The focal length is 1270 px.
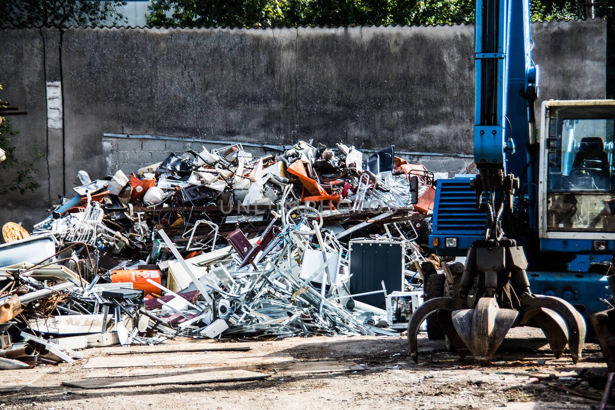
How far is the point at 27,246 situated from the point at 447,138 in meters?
12.7

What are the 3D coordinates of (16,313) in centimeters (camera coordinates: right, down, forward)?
(-328, 123, 1432)

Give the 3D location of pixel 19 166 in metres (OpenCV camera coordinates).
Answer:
(-6.54, -0.86, 28.84)

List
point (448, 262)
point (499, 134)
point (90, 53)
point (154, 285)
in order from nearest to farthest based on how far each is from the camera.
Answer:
point (499, 134) < point (448, 262) < point (154, 285) < point (90, 53)

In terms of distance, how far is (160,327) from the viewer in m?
17.7

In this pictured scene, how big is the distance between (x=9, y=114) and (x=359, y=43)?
8.94m

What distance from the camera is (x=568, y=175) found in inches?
531

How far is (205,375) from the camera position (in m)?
11.7

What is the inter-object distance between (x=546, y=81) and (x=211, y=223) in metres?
9.26

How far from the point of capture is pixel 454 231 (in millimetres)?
14602

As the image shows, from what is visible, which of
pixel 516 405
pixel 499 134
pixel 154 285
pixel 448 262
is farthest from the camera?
pixel 154 285

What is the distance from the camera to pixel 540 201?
13.6 m

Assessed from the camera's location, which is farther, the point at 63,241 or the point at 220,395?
the point at 63,241

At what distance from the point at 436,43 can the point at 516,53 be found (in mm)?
15092

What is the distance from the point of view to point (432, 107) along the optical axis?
2889cm

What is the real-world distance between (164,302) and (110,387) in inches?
313

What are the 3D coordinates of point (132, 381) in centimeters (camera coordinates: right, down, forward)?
(-157, 159, 1143)

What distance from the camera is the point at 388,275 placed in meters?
19.5

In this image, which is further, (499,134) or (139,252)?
(139,252)

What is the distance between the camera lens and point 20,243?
18484mm

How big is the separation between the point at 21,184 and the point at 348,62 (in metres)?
7.95

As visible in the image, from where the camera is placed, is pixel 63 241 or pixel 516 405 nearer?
pixel 516 405

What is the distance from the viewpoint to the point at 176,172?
26.5 m
